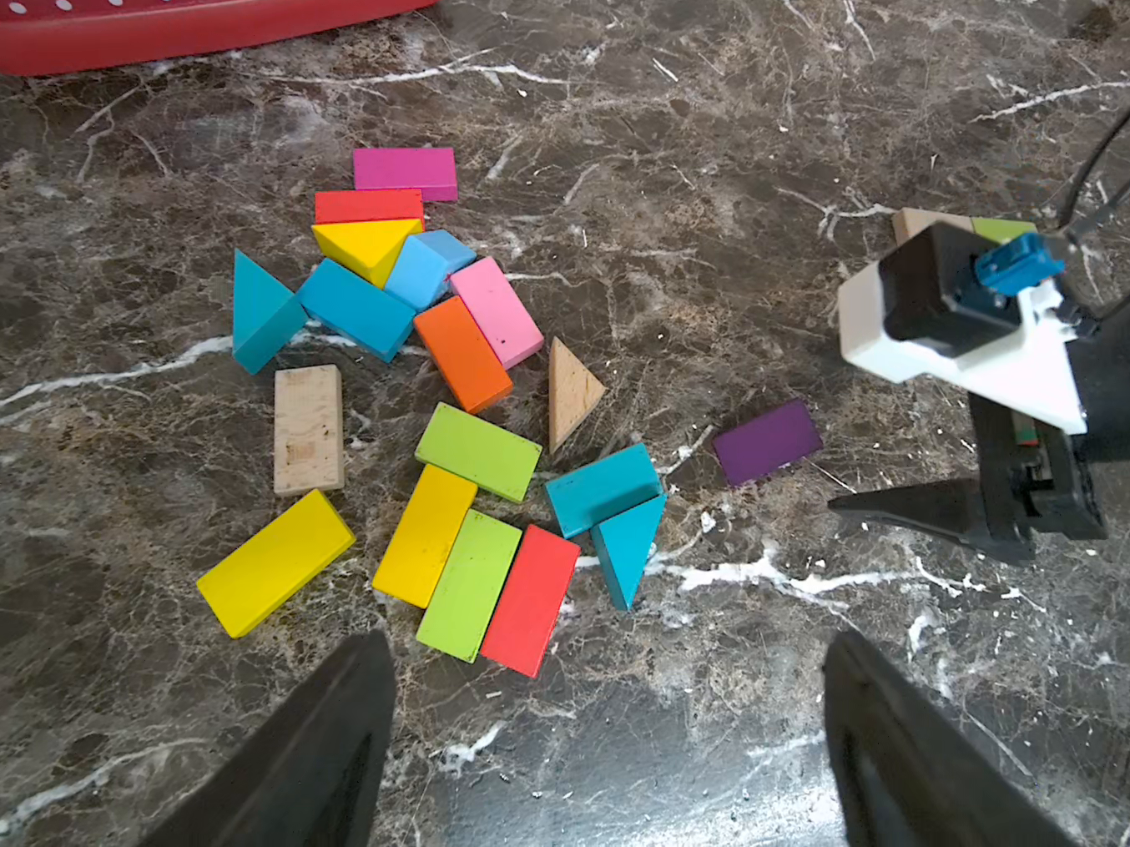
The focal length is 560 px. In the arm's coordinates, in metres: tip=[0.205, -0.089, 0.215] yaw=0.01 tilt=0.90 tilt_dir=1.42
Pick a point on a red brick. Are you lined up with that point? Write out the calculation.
Red brick: at (530, 597)
Spot straight below the gripper: (522, 626)
Offset right in the picture ≈ 0.003 m
Offset up in the picture ≈ 0.012 m
Picture right, in the arm's axes = (cos(yaw), sin(yaw)) = (cos(0.01), sin(0.01)) = (1.000, 0.010)
Picture up, in the arm's axes = (-sin(yaw), cos(yaw)) = (-0.010, 1.000)
Move = offset right · picture right + offset up · picture up = 0.003 · (1.000, 0.010) + 0.012 · (-0.010, 1.000) = (0.003, 0.012) m
Target = tip + move = (0.205, -0.089) + (0.003, 0.012) = (0.208, -0.077) m
Distance to move = √(0.003² + 0.012²) = 0.012 m
Lined up (within 0.02 m)? 0.012 < 0.02, so yes
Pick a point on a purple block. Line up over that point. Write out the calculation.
Purple block: at (768, 441)
Spot straight below the gripper: (522, 626)
Offset right in the picture ≈ 0.144 m
Offset up in the picture ≈ 0.095 m
Picture right, in the arm's axes = (cos(yaw), sin(yaw)) = (cos(0.01), sin(0.01)) = (1.000, 0.010)
Picture up, in the arm's axes = (-sin(yaw), cos(yaw)) = (-0.010, 1.000)
Move = offset right · picture right + offset up · picture up = 0.144 · (1.000, 0.010) + 0.095 · (-0.010, 1.000) = (0.143, 0.096) m
Target = tip + move = (0.205, -0.089) + (0.143, 0.096) = (0.348, 0.007) m
Distance to move = √(0.143² + 0.096²) = 0.172 m
Lined up to begin with (within 0.02 m)? 0.172 ≥ 0.02, so no
